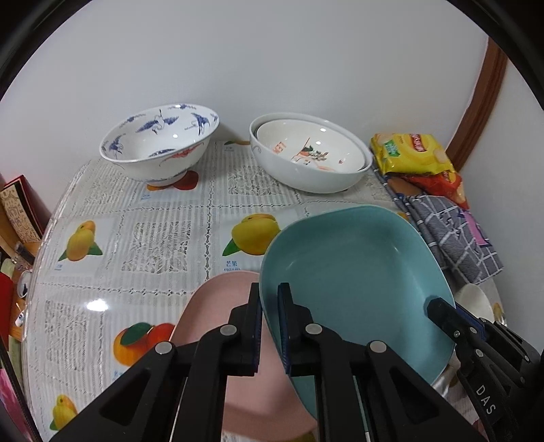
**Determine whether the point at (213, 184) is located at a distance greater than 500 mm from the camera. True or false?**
False

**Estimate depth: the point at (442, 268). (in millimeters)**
240 mm

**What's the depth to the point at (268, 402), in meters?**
0.143 m

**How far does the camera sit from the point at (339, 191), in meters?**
0.297 m

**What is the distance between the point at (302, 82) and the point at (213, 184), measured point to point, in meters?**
0.253 m

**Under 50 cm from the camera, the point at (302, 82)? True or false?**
True

